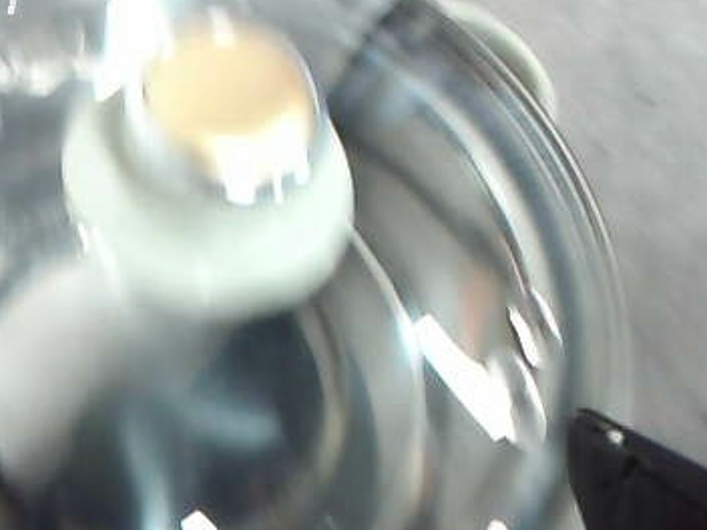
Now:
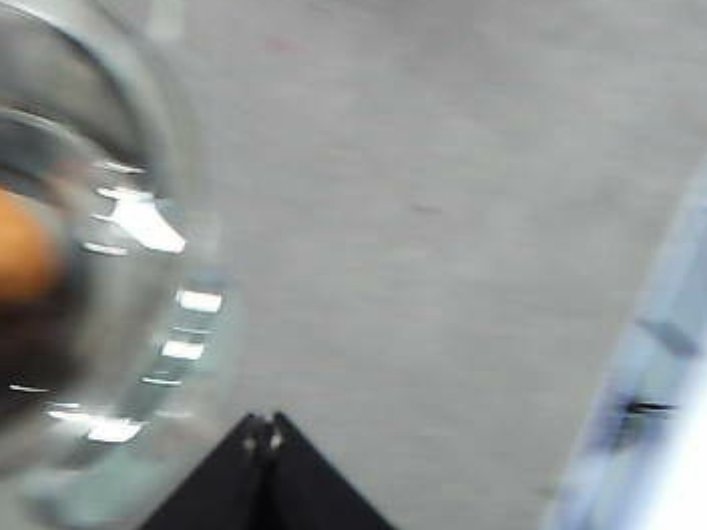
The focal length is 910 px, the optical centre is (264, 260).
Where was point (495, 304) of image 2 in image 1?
out of view
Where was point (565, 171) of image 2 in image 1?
out of view
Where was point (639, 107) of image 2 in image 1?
out of view
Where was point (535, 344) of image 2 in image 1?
out of view
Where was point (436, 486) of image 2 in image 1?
out of view
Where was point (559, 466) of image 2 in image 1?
out of view
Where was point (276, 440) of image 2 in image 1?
on the gripper
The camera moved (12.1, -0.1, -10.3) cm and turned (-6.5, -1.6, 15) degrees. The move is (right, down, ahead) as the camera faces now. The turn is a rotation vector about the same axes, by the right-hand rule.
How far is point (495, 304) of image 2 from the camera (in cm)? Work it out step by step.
Same point in image 1: out of view, so can't triangulate
Estimated depth ≈ 49.5 cm
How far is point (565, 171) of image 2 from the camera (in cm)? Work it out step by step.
Same point in image 1: out of view, so can't triangulate
Estimated depth ≈ 53.2 cm
